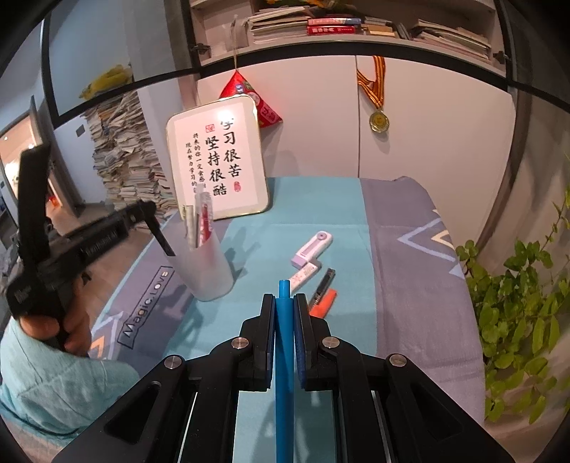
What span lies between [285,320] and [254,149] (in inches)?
14.21

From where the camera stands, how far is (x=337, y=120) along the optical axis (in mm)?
553

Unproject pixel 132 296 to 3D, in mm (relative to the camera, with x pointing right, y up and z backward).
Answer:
(-259, -91, -305)

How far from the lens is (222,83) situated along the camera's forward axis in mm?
547

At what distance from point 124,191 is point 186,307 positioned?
1366 mm

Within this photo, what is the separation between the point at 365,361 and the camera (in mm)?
64

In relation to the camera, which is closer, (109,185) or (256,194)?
(256,194)

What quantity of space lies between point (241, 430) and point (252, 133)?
454mm

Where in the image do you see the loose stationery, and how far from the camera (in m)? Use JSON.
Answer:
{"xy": [314, 264], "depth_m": 0.304}

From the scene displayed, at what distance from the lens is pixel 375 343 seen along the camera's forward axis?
215mm

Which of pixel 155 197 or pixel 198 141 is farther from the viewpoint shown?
pixel 155 197

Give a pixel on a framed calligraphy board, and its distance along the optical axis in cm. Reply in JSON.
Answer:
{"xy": [217, 157], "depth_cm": 39.0}

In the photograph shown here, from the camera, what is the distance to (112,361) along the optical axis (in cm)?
21.5

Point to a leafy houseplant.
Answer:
[517,303]

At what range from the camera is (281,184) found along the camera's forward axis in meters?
0.50

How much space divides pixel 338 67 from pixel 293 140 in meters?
0.28

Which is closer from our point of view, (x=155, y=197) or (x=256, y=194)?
(x=256, y=194)

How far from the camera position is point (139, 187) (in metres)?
1.09

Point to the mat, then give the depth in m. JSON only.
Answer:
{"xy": [410, 249], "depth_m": 0.306}

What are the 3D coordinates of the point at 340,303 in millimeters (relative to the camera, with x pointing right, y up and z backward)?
(72, -76, -262)

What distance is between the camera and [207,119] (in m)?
0.37

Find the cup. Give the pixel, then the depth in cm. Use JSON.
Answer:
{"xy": [205, 265], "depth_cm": 25.1}

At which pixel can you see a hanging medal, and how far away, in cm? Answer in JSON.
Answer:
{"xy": [378, 121], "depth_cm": 50.1}
